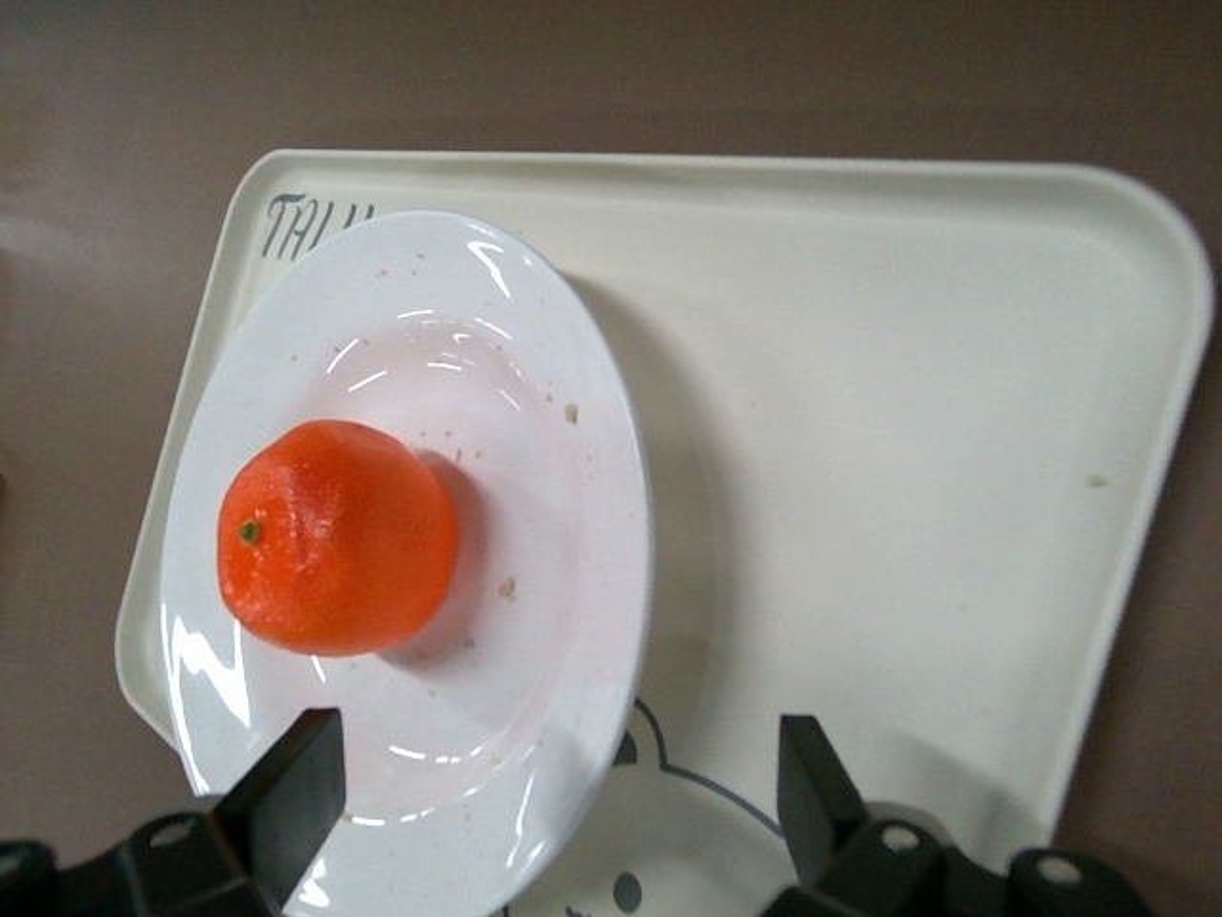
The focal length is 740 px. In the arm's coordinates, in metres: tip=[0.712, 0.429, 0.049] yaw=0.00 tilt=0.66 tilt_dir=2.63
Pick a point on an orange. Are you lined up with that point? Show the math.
Orange: at (337, 526)
Spot straight below the gripper: (606, 721)
Offset right in the picture ≈ -0.074 m
Offset up in the picture ≈ 0.050 m
Picture right, in the arm's axes = (cos(yaw), sin(yaw)) = (cos(0.00), sin(0.00)) = (1.000, 0.000)
Picture up, in the arm's axes = (-sin(yaw), cos(yaw)) = (0.000, 1.000)
Move = offset right × picture right + offset up × picture up = -0.074 × (1.000, 0.000) + 0.050 × (0.000, 1.000) = (-0.074, 0.050) m
New position = tip + move = (0.712, 0.429) + (-0.074, 0.050) = (0.638, 0.479) m
Distance to move = √((-0.074)² + 0.050²) = 0.089 m
Lined up (within 0.02 m)? 0.089 ≥ 0.02, so no
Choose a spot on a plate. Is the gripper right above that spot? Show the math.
Plate: at (426, 329)
Spot straight below the gripper: (606, 721)
Offset right in the picture ≈ -0.079 m
Offset up in the picture ≈ 0.119 m
Picture right, in the arm's axes = (cos(yaw), sin(yaw)) = (cos(0.00), sin(0.00)) = (1.000, 0.000)
Picture up, in the arm's axes = (-sin(yaw), cos(yaw)) = (0.000, 1.000)
Move = offset right × picture right + offset up × picture up = -0.079 × (1.000, 0.000) + 0.119 × (0.000, 1.000) = (-0.079, 0.119) m
New position = tip + move = (0.712, 0.429) + (-0.079, 0.119) = (0.633, 0.548) m
Distance to move = √((-0.079)² + 0.119²) = 0.143 m
Lined up (within 0.02 m)? 0.143 ≥ 0.02, so no
